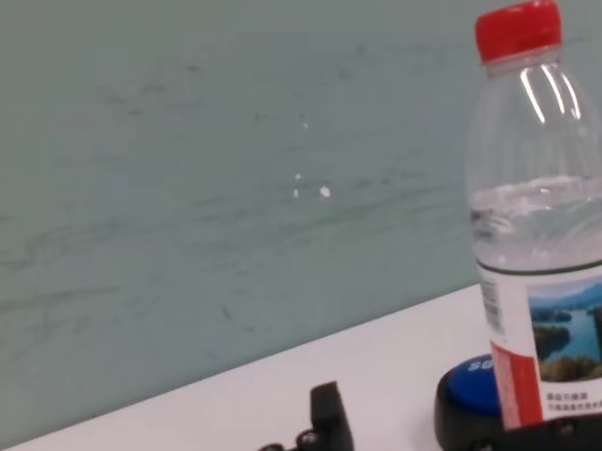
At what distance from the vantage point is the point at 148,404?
1.723ft

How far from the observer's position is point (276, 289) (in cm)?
56.8

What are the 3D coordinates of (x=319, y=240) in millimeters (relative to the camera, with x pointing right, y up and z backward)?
(15, -13, -578)

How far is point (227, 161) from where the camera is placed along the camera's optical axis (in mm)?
539

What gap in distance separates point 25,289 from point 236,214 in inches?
6.47

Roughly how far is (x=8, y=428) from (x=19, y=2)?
301mm

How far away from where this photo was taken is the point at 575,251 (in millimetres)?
257

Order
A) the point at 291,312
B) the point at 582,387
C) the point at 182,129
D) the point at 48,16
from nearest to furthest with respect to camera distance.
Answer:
the point at 582,387 → the point at 48,16 → the point at 182,129 → the point at 291,312

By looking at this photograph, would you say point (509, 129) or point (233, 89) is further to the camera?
point (233, 89)

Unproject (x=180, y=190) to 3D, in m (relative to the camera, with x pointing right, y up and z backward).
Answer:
(-0.093, 0.027, -0.527)

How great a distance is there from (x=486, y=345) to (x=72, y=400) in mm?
314

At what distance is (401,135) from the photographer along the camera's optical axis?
0.597 m

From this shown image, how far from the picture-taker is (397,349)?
53.3 cm

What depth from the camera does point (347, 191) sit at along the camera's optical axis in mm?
583

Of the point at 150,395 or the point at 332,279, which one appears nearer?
the point at 150,395

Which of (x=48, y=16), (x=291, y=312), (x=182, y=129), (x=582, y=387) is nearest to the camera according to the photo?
(x=582, y=387)

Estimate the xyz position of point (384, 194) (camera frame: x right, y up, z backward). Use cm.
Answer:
(7.4, 2.7, -59.7)

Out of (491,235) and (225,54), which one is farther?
(225,54)

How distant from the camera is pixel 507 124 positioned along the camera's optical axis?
268 mm

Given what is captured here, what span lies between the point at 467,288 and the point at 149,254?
0.977ft

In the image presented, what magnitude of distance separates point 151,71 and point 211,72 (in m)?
0.045

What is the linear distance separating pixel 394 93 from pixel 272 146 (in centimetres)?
12.1

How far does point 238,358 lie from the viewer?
563mm
